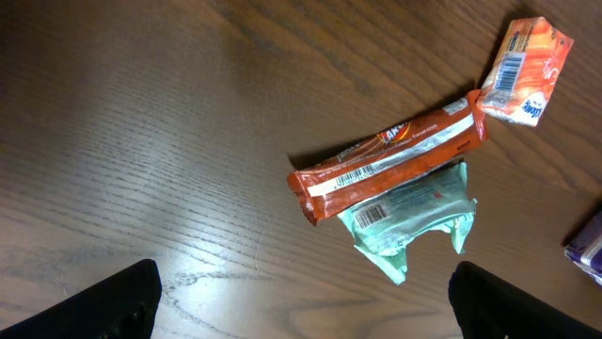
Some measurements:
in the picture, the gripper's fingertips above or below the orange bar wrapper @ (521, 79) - below
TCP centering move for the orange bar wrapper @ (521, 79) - right: 16.7 centimetres and up: 3.3 centimetres
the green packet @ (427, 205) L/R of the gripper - right
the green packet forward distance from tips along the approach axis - 13.6 centimetres
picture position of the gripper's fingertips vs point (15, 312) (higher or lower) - higher
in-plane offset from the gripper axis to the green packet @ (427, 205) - right: 10.0 centimetres and down: 6.1 centimetres
